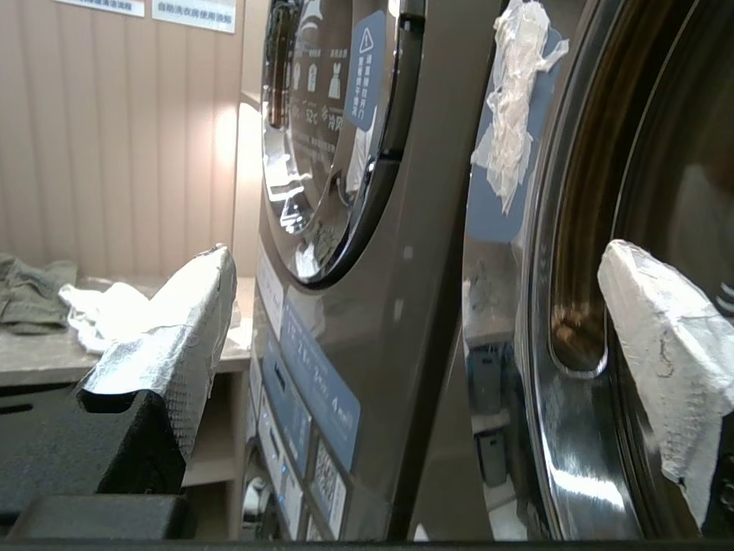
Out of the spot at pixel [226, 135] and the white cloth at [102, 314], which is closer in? The white cloth at [102, 314]
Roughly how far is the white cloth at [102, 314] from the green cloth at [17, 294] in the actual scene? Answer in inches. 7.6 in
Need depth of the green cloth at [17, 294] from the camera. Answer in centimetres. 117.0 cm
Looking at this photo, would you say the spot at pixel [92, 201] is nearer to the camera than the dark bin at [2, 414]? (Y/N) N
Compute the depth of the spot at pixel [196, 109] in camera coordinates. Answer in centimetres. 137.6 cm
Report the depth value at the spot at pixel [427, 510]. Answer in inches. 14.2 in
